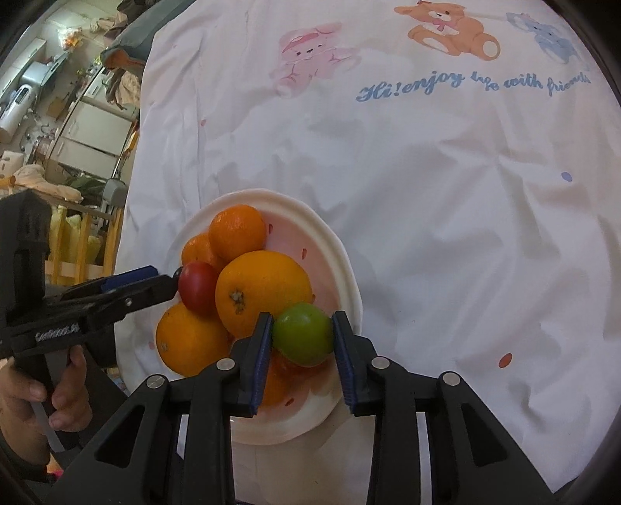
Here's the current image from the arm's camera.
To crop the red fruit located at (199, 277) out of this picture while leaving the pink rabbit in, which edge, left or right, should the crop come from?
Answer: Left.
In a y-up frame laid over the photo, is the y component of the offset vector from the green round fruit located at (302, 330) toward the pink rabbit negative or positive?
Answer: Positive.
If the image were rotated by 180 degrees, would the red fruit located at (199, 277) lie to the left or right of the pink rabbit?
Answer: Right.
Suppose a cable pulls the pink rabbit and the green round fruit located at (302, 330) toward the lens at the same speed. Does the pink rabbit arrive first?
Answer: No.
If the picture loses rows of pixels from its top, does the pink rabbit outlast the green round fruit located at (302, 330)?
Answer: No.
